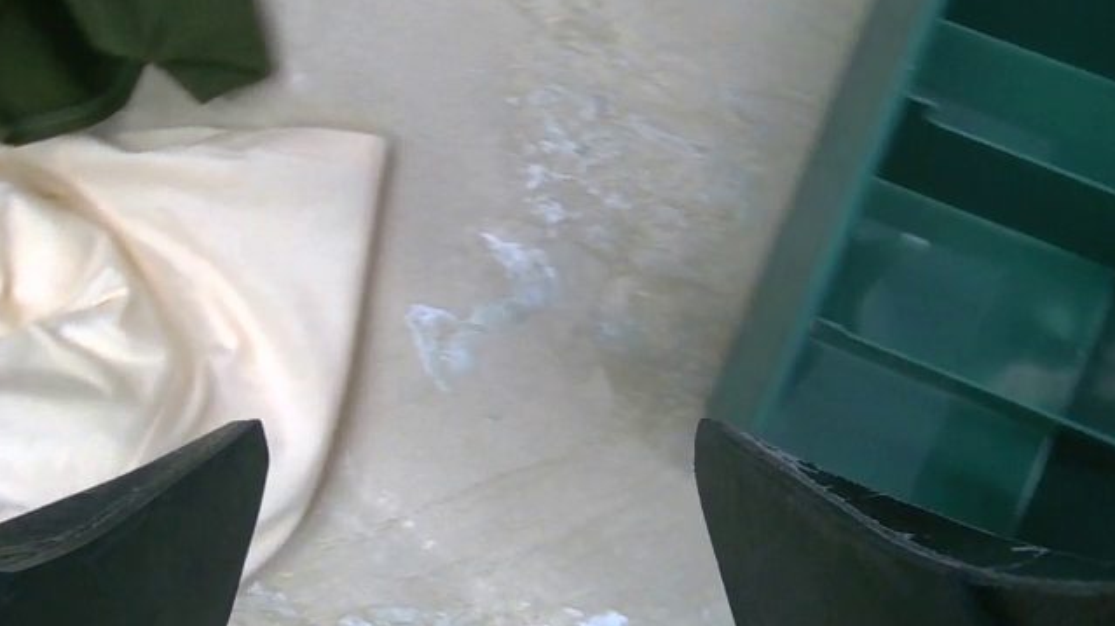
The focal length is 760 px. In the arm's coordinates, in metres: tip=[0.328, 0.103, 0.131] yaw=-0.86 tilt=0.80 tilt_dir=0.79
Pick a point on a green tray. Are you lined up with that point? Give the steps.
Green tray: pixel (1026, 262)
Going straight down, the gripper lands at: (506, 370)
Offset right in the picture ~ 0.177 m
Offset up in the picture ~ 0.037 m
Picture right, in the arm's axes = (cos(yaw), sin(yaw)) = (cos(-0.86), sin(-0.86)) = (0.652, -0.758)
Picture up, in the arm's axes = (-sin(yaw), cos(yaw)) = (0.758, 0.652)
Move = offset right * picture right + offset up * picture up = 0.177 * (0.652, -0.758) + 0.037 * (0.758, 0.652) = (0.143, -0.110) m
Target = tip + move = (0.328, 0.103) + (0.143, -0.110) = (0.471, -0.007) m
Distance to move = sqrt(0.143**2 + (-0.110)**2) = 0.180 m
Lined up (within 0.02 m)? 0.180 >= 0.02, so no
